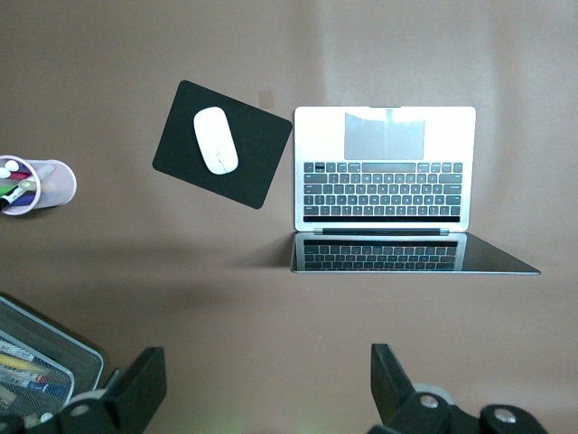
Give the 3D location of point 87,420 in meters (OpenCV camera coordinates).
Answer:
(-0.058, 0.057, 0.098)

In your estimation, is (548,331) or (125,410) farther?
(548,331)

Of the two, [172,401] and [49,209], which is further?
[172,401]

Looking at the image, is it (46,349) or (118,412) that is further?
(46,349)

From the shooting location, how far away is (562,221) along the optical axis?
599 millimetres

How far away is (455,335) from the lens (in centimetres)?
63.4

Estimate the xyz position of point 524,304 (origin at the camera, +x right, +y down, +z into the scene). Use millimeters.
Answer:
(417, 149, 622)

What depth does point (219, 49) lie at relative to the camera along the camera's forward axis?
0.58m

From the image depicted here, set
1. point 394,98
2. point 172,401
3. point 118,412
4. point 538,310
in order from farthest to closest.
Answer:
point 172,401, point 538,310, point 394,98, point 118,412

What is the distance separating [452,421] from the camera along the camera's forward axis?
9.8 cm

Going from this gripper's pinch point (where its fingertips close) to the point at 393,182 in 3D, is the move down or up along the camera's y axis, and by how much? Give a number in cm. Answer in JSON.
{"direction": "up", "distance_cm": 12.8}

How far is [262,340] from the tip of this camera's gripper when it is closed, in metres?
0.51

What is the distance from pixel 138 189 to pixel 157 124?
11.8 centimetres

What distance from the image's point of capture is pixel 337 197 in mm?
602

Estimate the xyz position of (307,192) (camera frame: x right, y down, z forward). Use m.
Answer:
(0.027, -0.049, 0.602)

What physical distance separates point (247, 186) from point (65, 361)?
43.7 cm

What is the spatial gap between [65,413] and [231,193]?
52.0cm

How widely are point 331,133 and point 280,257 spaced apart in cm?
23.2

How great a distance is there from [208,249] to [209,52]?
0.33m

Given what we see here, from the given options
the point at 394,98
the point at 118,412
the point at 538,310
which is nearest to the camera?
the point at 118,412

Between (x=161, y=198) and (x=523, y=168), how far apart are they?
0.63 meters

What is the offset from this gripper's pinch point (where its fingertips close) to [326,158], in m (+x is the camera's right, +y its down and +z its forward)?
(0.069, -0.168, 0.429)

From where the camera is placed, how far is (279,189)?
60.8 cm

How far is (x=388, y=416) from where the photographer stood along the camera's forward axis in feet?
0.39

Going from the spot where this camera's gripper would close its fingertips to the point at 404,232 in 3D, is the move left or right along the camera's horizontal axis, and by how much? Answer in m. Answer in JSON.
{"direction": "right", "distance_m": 0.203}

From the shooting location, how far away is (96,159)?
24.02 inches

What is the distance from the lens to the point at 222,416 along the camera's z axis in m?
0.67
